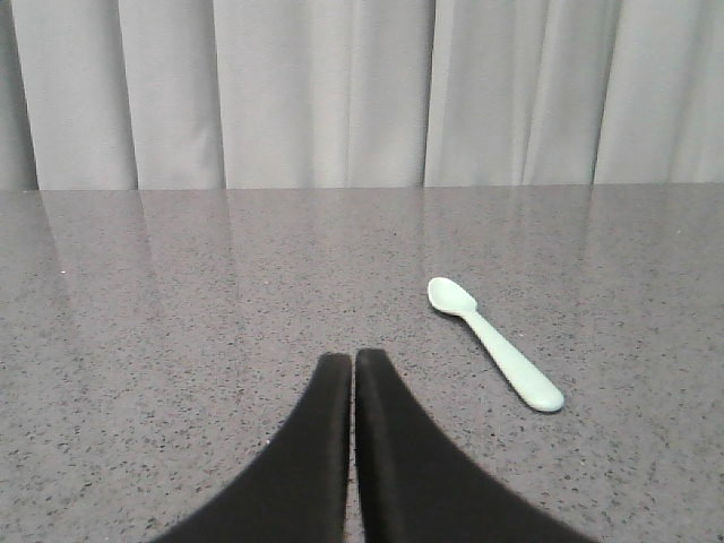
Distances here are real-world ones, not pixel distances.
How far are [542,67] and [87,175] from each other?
0.612m

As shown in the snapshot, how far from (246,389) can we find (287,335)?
66 millimetres

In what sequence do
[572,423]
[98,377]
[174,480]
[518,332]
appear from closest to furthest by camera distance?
1. [174,480]
2. [572,423]
3. [98,377]
4. [518,332]

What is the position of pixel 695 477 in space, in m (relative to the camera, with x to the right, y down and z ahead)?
(0.161, 0.106, 0.262)

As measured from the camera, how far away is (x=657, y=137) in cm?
73.7

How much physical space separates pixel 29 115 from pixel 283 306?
52.0 cm

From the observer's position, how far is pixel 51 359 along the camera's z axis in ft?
1.212

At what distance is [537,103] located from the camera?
72.7cm

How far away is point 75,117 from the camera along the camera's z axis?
0.739 meters

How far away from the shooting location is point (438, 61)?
705 mm

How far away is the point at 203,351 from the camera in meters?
0.374

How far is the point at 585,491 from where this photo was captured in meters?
0.256

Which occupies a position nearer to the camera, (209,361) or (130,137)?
(209,361)

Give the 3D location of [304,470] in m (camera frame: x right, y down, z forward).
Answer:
(-0.006, 0.029, 0.075)

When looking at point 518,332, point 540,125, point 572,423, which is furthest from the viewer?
point 540,125

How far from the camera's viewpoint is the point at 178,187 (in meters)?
0.771

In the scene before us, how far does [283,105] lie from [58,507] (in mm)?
573

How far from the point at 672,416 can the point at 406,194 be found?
1.526 ft

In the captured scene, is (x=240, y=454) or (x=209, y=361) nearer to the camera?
(x=240, y=454)

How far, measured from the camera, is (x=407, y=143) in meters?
0.754

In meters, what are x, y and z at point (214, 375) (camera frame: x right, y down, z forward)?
(-0.082, 0.078, 0.349)

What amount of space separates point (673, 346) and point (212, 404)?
0.964 feet
